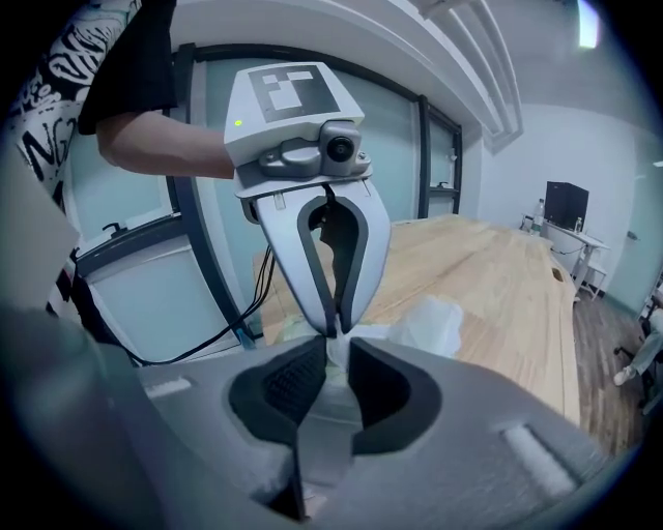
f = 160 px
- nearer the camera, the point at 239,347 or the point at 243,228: the point at 243,228
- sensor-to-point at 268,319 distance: 0.230 m
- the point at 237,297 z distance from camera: 0.865 m
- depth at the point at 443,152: 1.407 m
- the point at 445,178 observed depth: 1.575 m
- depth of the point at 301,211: 0.112 m
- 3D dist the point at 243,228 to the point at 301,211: 0.817 m
